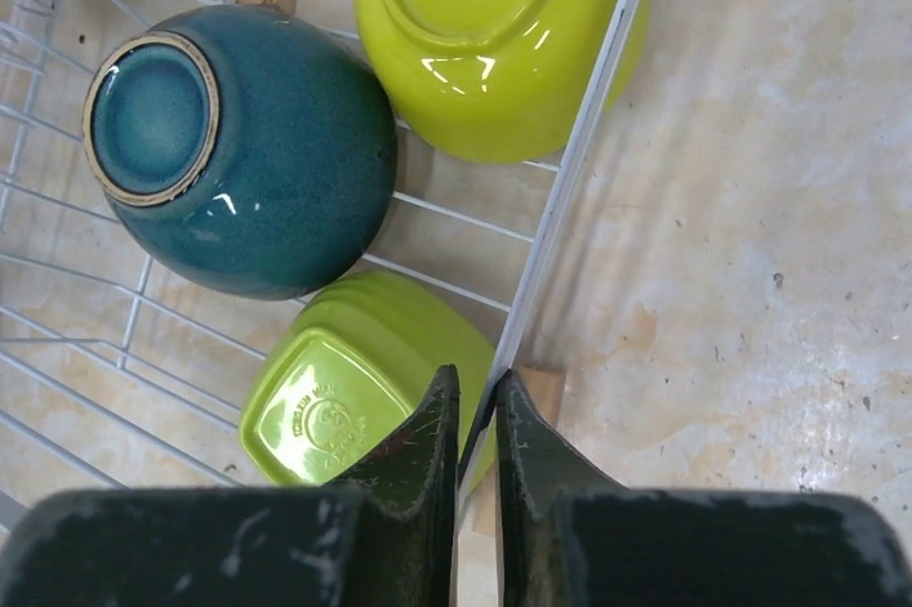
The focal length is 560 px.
**To slide the dish rack at pixel (129,349) toward the centre of the photo, which side of it should I push, right or left?**
Left.

**Suppose the lens faces north horizontally: is the dish rack at pixel (129,349) more to the west or east of the image centre?**
West.

